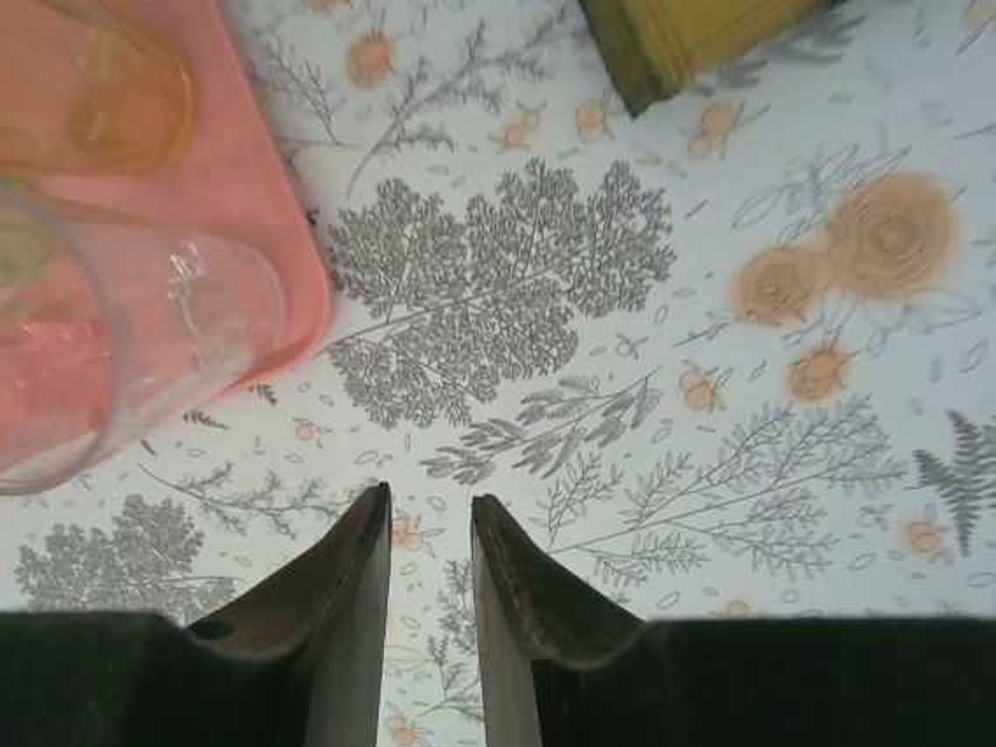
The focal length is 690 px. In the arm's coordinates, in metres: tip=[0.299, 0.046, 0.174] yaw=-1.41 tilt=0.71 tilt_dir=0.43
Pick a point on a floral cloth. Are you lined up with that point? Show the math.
Floral cloth: pixel (690, 328)
Where the gripper would land if lowered vertically: (515, 395)
Error right in the picture ≈ 0.070 m
Error up in the picture ≈ 0.030 m
Picture right, in the arm's axes = (cos(yaw), sin(yaw)) = (cos(-1.41), sin(-1.41)) = (0.160, -0.987)
Picture up, in the arm's axes = (-sin(yaw), cos(yaw)) = (0.987, 0.160)
Move = error right × picture right + error up × picture up = 0.070 × (0.160, -0.987) + 0.030 × (0.987, 0.160) = (0.041, -0.064) m
New position = tip + move = (0.299, 0.046) + (0.041, -0.064) = (0.340, -0.018) m
Distance to move = √(0.041² + (-0.064)²) = 0.076 m
Lined up (within 0.02 m)? 0.076 ≥ 0.02, so no
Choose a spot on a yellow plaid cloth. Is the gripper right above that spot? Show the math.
Yellow plaid cloth: pixel (654, 42)
Where the gripper would land if lowered vertically: (515, 395)
Error right in the picture ≈ 0.048 m
Error up in the picture ≈ 0.128 m
Picture right, in the arm's axes = (cos(yaw), sin(yaw)) = (cos(-1.41), sin(-1.41)) = (0.160, -0.987)
Picture up, in the arm's axes = (-sin(yaw), cos(yaw)) = (0.987, 0.160)
Move = error right × picture right + error up × picture up = 0.048 × (0.160, -0.987) + 0.128 × (0.987, 0.160) = (0.134, -0.027) m
New position = tip + move = (0.299, 0.046) + (0.134, -0.027) = (0.433, 0.019) m
Distance to move = √(0.134² + (-0.027)²) = 0.137 m
Lined up (within 0.02 m)? 0.137 ≥ 0.02, so no
